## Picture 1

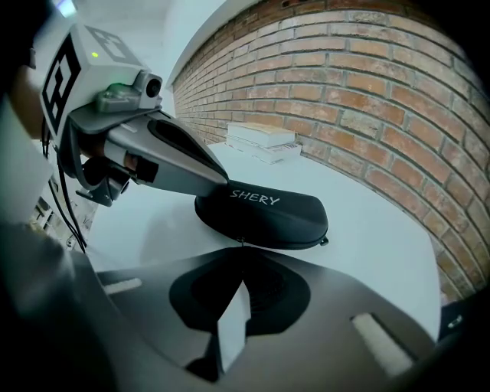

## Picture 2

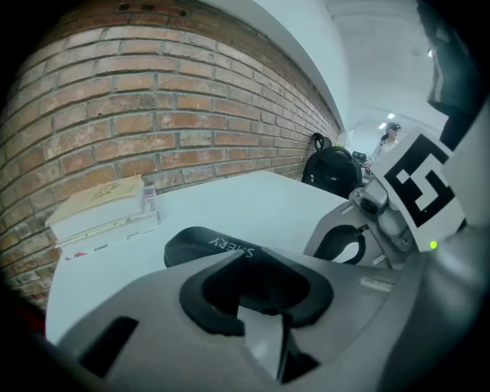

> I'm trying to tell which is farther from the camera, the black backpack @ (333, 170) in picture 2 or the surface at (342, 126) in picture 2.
the surface at (342, 126) in picture 2
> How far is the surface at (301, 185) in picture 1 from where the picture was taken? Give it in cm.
23.9 cm
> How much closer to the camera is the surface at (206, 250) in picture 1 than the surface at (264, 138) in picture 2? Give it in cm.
42.5 cm
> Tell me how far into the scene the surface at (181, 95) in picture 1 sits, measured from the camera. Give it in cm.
119.9 cm
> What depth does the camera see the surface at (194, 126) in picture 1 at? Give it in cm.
114.6 cm
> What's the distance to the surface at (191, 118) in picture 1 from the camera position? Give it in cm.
113.1 cm
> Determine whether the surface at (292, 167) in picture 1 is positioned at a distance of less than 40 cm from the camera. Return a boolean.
true
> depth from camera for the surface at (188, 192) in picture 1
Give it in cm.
9.5 cm
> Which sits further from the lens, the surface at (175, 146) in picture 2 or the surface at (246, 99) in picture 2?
the surface at (246, 99) in picture 2
